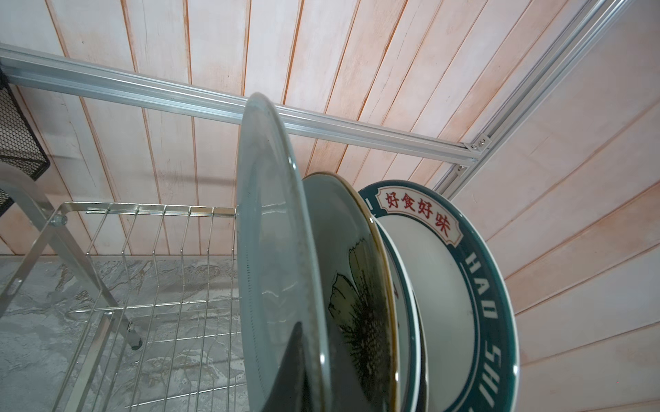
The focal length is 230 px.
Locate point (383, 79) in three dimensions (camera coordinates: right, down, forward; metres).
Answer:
(0.118, -0.195, 0.388)

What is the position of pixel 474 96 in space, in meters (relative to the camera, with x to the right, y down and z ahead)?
(0.301, -0.186, 0.431)

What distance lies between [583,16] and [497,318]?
0.500 meters

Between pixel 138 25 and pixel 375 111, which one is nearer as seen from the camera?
pixel 138 25

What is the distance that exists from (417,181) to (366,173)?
0.462 ft

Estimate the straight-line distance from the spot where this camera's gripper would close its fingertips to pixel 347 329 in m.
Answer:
0.055

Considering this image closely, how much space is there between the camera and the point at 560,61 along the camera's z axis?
0.371 meters

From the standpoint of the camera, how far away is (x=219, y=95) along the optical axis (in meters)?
0.335

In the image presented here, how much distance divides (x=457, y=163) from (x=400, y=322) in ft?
1.530

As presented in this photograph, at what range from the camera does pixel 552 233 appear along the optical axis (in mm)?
396

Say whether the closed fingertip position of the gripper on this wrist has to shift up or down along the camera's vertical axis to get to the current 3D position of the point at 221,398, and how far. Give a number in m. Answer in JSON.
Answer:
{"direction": "down", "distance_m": 0.272}

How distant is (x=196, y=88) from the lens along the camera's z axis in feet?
1.085

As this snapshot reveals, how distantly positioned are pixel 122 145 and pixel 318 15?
1.184 ft

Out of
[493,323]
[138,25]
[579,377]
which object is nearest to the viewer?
[493,323]

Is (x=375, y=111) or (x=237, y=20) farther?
(x=375, y=111)

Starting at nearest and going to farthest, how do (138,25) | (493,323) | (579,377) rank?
(493,323) < (138,25) < (579,377)

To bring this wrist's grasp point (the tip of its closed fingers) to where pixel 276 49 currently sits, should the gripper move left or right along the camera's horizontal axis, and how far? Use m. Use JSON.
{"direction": "left", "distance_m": 0.052}

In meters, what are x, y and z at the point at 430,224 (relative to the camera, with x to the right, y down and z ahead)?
(0.089, 0.016, 0.176)

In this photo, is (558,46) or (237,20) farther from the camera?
(558,46)

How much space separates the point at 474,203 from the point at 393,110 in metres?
0.286

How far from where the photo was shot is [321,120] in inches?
15.23

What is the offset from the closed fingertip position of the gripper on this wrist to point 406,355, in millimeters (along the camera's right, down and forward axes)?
(50, 25, 26)

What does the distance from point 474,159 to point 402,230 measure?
1.335 ft

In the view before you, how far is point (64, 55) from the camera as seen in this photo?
294 millimetres

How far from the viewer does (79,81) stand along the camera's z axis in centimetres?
28.2

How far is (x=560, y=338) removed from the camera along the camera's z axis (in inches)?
14.99

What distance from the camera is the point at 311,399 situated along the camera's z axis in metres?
0.063
